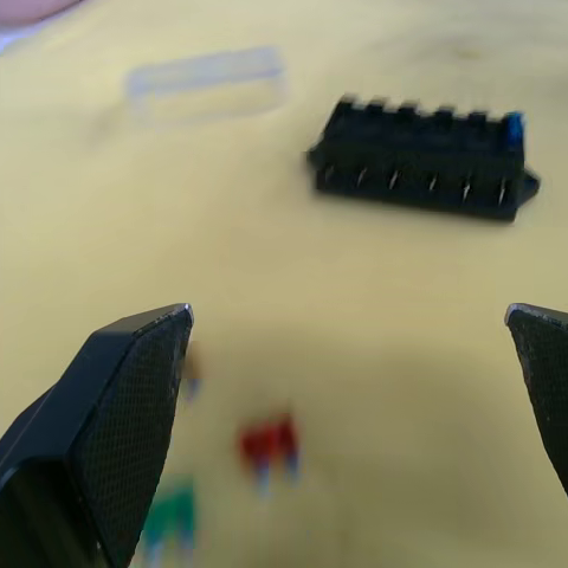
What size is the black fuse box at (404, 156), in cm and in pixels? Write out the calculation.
True size ≈ 9.0 cm
Endpoints: (313, 148), (524, 167)
Size in pixels = √((524 − 313)² + (167 − 148)²) = 212 px
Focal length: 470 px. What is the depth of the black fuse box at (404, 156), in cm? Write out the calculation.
Distance = focal length × true size / size in pixels = 470 × 9.0 / 212 = 20.0 cm
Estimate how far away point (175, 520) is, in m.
0.125
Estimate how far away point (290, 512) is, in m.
0.124
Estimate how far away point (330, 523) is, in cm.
11.8
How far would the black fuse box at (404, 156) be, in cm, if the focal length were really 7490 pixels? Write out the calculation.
Distance = focal length × true size / size in pixels = 7490 × 9.0 / 212 = 318.0 cm
